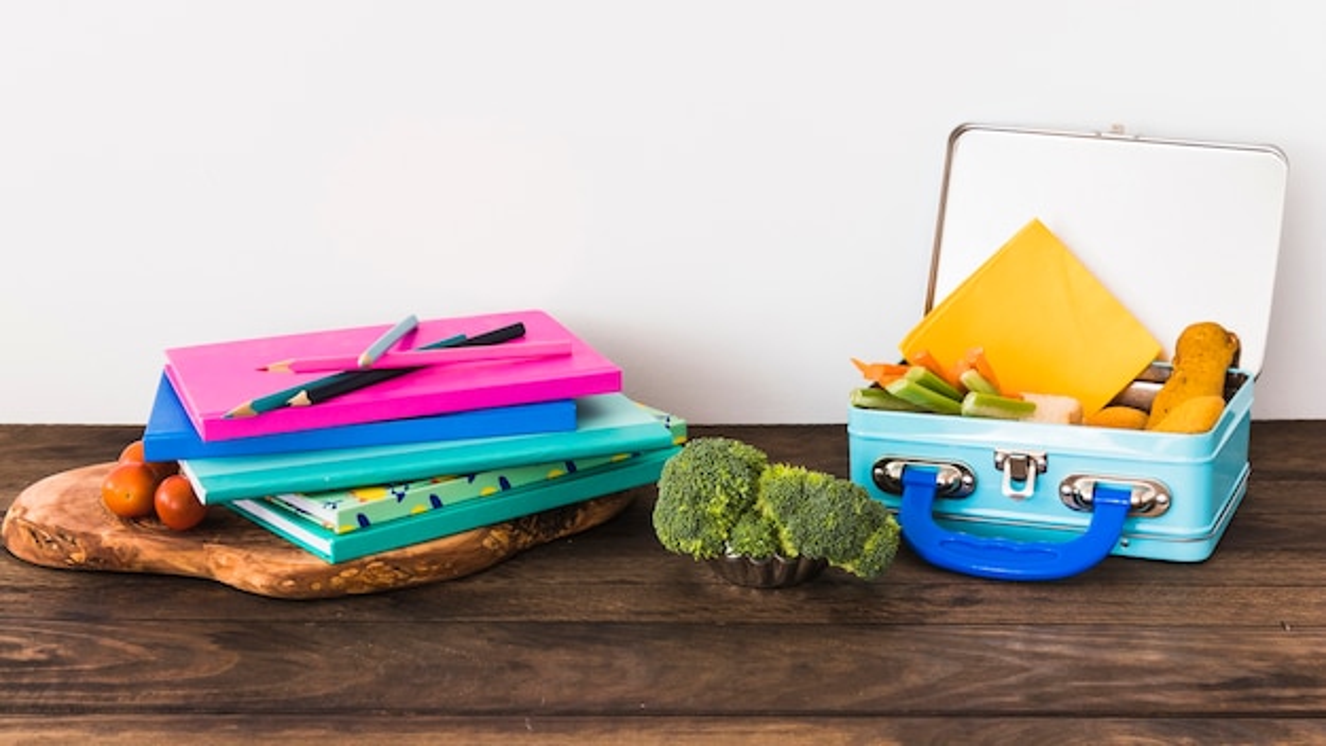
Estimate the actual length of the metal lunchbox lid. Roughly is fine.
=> roughly 0.18 m
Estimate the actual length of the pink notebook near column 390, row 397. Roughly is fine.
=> roughly 0.20 m
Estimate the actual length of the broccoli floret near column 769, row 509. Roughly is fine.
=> roughly 0.11 m
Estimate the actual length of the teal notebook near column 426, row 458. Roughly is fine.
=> roughly 0.22 m
